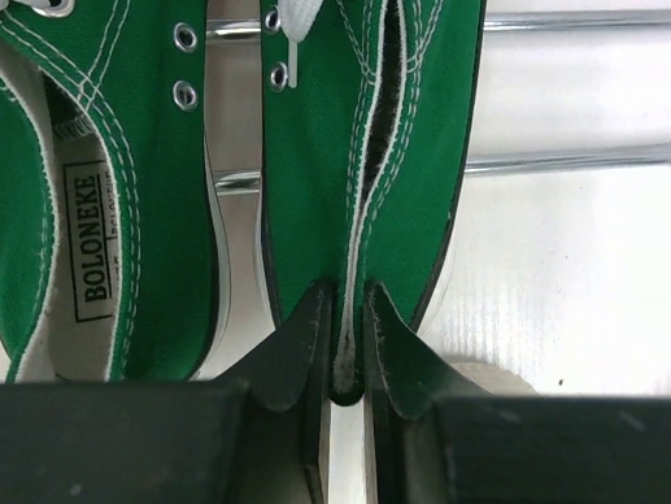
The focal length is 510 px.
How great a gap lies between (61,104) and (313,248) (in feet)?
0.30

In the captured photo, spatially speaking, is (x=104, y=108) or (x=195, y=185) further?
(x=195, y=185)

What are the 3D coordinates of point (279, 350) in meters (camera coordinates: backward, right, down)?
(-0.094, -0.010, 0.018)

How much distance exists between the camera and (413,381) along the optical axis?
0.256ft

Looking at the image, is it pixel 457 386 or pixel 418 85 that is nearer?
pixel 457 386

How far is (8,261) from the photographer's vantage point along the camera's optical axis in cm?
15.7

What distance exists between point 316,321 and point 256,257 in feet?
0.32

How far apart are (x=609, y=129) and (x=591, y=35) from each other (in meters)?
0.05

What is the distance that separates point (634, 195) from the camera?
232 millimetres

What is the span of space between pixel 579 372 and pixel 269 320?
0.14 m

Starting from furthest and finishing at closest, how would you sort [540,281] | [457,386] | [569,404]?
[540,281], [457,386], [569,404]

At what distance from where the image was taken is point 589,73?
0.23 m

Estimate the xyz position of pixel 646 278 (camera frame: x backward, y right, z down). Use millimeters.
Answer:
(-230, 144, 12)

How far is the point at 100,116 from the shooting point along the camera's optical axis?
0.444ft

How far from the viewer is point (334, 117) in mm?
132

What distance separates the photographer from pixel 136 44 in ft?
0.47

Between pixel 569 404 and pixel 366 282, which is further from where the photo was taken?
pixel 366 282

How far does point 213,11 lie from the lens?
20.9 cm

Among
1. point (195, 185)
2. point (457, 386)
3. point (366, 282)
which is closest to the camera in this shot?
point (457, 386)

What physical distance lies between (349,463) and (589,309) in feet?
0.41

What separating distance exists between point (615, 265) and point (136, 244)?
0.20m

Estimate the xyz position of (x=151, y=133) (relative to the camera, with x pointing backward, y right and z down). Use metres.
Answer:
(-0.146, -0.054, -0.035)

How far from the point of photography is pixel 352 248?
0.12 meters
